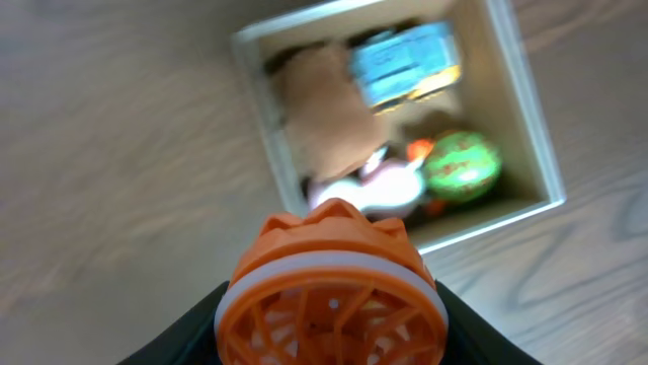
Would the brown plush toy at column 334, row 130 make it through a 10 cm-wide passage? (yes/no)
Yes

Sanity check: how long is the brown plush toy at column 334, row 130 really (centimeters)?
10.1

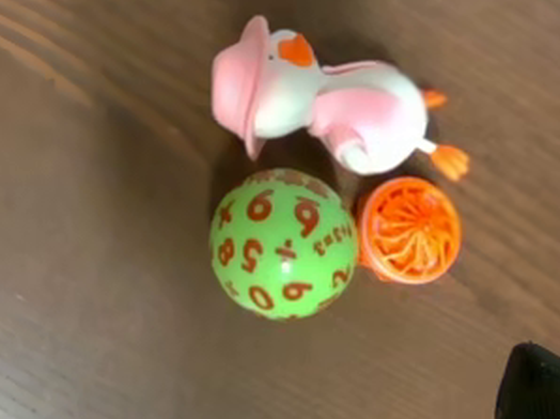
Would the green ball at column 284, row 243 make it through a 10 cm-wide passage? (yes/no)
Yes

